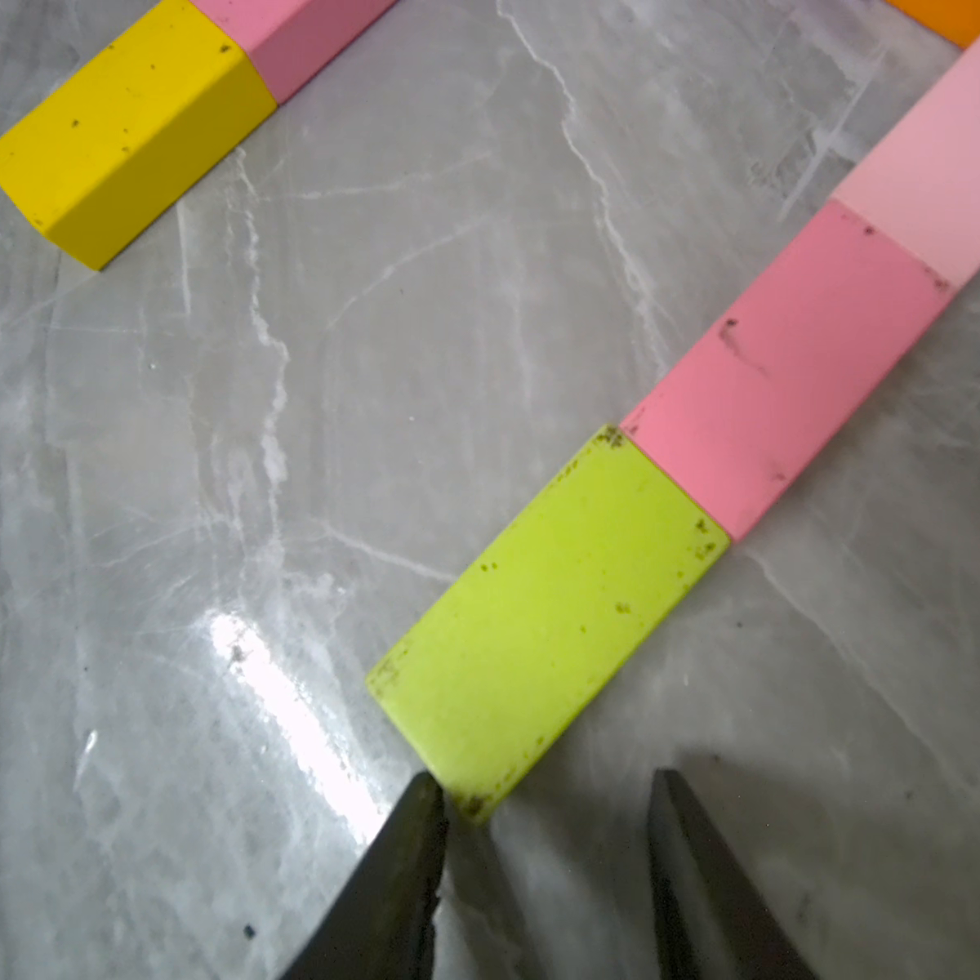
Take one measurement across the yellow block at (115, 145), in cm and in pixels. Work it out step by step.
True size ≈ 5.9 cm
Endpoints: (30, 220), (233, 42)
Apparent size = sqrt((233 - 30)^2 + (220 - 42)^2) = 270 px
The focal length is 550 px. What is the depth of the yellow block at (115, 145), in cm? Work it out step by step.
Depth = focal length * true size / apparent size = 550 * 5.9 / 270 = 12.0 cm
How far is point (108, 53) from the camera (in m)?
0.131
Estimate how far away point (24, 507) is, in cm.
12.4
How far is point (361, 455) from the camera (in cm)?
11.9
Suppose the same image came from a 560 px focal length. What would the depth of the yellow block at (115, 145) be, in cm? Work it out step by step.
Depth = focal length * true size / apparent size = 560 * 5.9 / 270 = 12.2 cm
